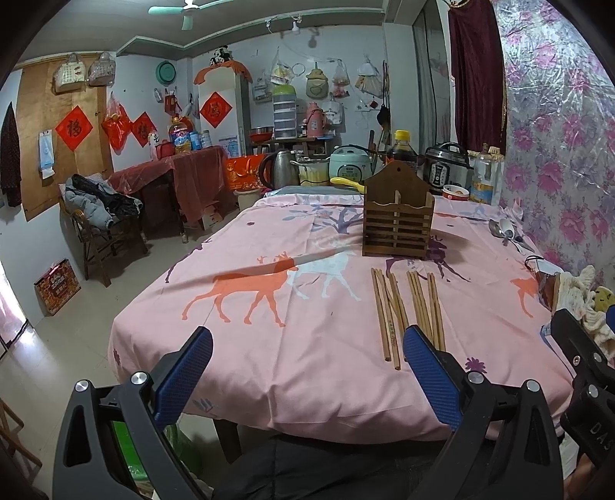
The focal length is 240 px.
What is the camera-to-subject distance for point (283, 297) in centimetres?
38.8

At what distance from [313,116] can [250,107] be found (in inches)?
36.38

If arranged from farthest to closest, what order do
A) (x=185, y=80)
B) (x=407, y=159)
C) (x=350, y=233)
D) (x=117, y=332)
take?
(x=185, y=80), (x=350, y=233), (x=407, y=159), (x=117, y=332)

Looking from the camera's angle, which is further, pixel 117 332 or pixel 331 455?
pixel 117 332

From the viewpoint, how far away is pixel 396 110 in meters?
1.965

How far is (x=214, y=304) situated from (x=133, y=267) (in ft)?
5.776

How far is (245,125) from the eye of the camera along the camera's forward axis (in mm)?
2343

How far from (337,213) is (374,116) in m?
2.160

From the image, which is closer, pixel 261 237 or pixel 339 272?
pixel 339 272

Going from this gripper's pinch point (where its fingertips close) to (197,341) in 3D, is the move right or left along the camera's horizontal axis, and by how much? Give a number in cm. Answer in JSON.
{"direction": "left", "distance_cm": 5.1}

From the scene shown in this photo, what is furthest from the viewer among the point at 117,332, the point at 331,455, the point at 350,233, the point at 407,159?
the point at 350,233

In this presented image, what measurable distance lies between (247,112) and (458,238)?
2.723 meters

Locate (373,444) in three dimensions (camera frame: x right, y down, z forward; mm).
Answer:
(79, 225, 219)

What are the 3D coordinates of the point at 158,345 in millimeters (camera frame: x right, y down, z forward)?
(-229, 127, 290)

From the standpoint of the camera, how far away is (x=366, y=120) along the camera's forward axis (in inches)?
88.29

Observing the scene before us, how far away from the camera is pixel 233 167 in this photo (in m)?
2.120

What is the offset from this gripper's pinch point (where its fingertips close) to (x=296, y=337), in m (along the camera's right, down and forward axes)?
(-0.017, 0.068, 0.182)

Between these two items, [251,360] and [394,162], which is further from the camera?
[394,162]

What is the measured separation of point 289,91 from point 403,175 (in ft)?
7.056

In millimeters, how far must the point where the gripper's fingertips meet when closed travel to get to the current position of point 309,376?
160

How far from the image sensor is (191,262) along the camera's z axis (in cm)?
49.8

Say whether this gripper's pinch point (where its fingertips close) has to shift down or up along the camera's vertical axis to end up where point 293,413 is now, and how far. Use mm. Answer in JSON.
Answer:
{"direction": "down", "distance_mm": 135}

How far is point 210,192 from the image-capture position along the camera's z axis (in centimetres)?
201.1

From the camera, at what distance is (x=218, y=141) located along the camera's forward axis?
232.1 centimetres

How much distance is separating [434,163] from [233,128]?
2.152m

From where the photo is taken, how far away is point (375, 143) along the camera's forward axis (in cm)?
234.6

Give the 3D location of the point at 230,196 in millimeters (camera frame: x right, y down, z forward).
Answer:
(-828, -687, 2336)
